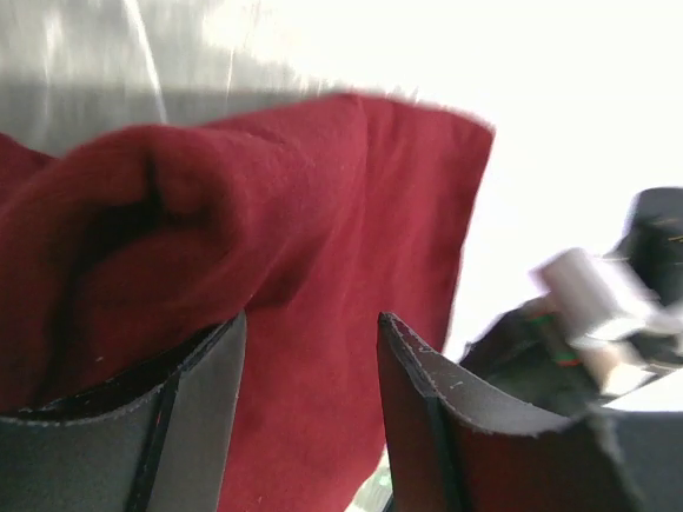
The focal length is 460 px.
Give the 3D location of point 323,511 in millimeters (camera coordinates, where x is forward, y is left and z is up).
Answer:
(213, 9, -120)

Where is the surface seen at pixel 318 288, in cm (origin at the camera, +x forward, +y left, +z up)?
(17.5, 0.9, -1.3)

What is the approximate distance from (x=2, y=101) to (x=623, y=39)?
58.9 centimetres

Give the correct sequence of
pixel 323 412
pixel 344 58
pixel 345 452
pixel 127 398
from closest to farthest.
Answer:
pixel 127 398, pixel 344 58, pixel 323 412, pixel 345 452

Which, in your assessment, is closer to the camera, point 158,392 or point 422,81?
point 158,392

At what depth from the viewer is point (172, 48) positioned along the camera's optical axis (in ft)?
0.355

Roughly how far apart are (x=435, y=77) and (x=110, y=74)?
0.211 meters

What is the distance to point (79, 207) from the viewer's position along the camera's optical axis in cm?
8.3

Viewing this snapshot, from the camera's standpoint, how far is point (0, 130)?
0.265 feet

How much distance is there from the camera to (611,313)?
0.604ft

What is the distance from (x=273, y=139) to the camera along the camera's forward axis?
130 mm

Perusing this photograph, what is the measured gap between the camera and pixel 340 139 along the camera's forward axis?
0.508 ft

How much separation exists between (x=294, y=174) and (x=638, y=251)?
0.217 m

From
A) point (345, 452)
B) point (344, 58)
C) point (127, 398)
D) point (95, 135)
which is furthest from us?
point (345, 452)

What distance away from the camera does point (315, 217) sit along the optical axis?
0.147 m

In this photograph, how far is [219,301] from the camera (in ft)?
0.374

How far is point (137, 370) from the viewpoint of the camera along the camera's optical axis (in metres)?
0.091

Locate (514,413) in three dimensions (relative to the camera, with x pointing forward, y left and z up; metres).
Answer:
(0.067, -0.025, -0.023)

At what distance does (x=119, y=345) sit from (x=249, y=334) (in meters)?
0.059

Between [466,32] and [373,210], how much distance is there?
6.68 inches

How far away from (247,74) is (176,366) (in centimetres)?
8.5

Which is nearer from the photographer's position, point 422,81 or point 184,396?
point 184,396

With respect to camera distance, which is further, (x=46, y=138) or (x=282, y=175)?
(x=282, y=175)
